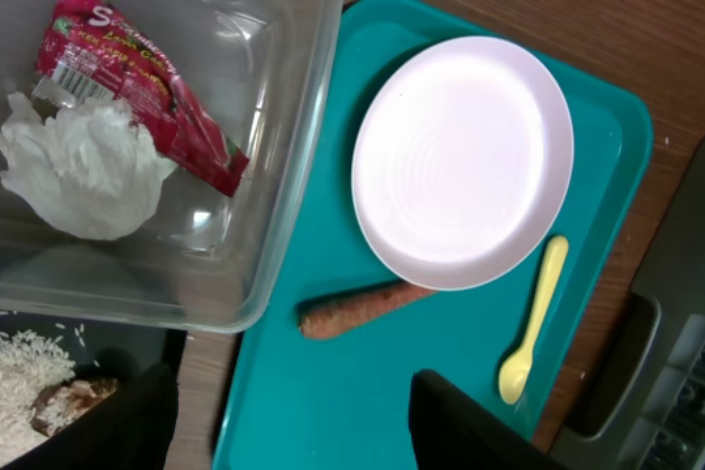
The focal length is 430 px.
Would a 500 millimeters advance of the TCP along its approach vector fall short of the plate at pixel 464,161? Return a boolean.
False

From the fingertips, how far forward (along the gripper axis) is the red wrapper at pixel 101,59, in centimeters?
About 19.3 centimeters

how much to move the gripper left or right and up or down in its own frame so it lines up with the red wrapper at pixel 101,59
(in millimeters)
Left: 112 millimeters, up: 57 millimeters

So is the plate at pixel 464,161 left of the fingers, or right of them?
Right

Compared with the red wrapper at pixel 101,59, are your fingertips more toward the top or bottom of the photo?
Bottom

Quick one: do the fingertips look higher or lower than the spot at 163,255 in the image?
Lower

